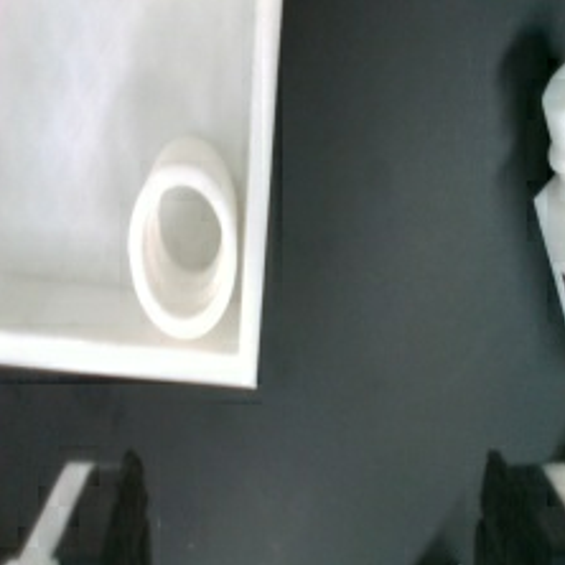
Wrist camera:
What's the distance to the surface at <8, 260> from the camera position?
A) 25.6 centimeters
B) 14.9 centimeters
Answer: B)
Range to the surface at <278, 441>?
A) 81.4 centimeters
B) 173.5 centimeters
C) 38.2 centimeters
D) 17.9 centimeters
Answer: D)
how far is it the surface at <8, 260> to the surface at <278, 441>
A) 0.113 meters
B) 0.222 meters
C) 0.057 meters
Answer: A)
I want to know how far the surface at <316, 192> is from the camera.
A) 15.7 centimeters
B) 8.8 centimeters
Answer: A)
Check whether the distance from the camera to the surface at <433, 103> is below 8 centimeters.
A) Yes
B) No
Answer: B)
